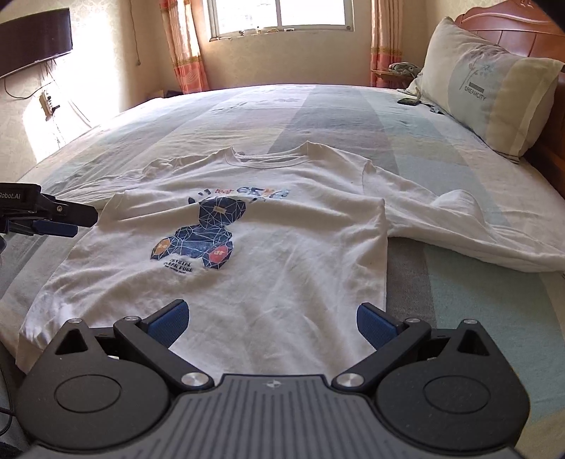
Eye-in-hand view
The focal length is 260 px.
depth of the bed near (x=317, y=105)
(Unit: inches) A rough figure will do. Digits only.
31
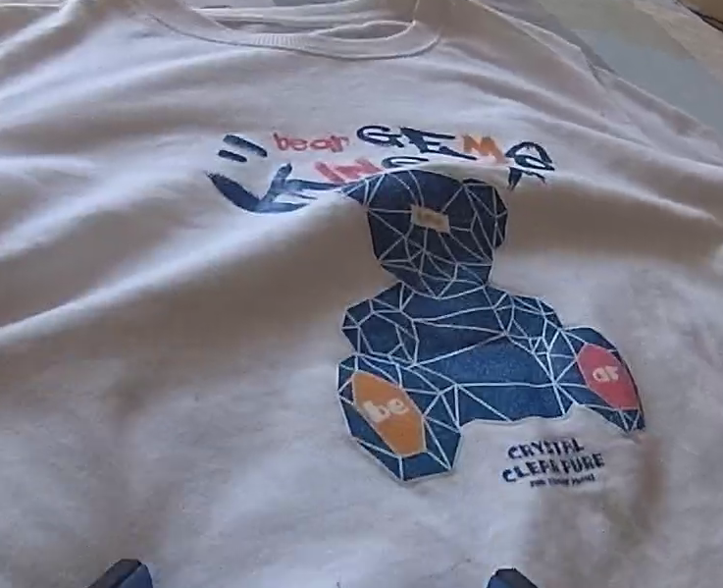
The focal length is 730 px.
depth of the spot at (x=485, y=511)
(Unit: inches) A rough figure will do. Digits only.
7
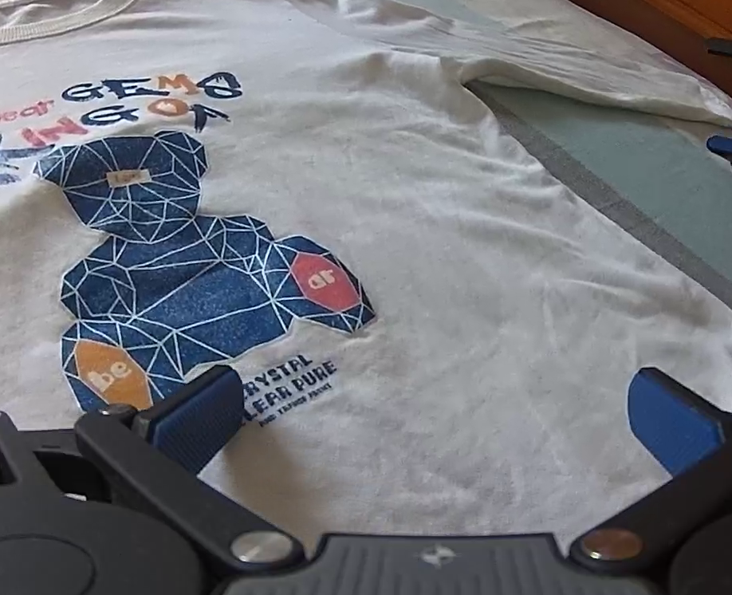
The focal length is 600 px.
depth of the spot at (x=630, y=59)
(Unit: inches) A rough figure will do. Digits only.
22
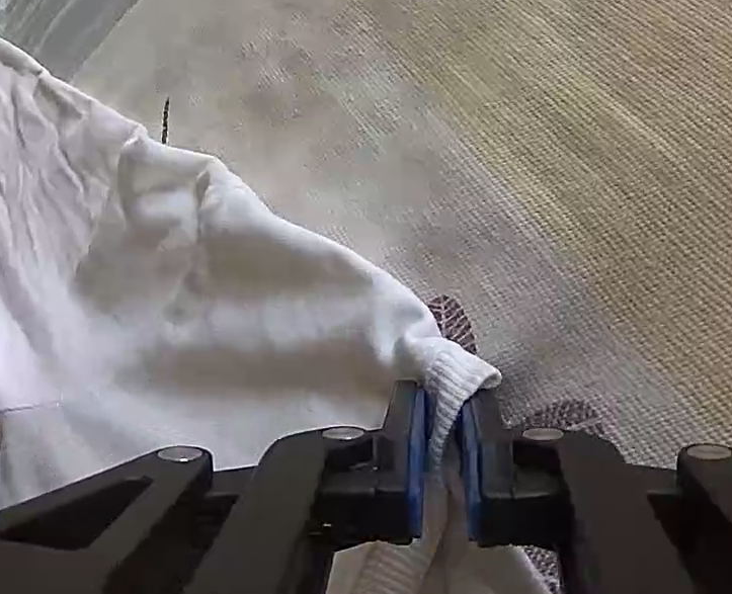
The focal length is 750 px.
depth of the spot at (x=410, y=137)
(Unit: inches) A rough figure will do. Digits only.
8
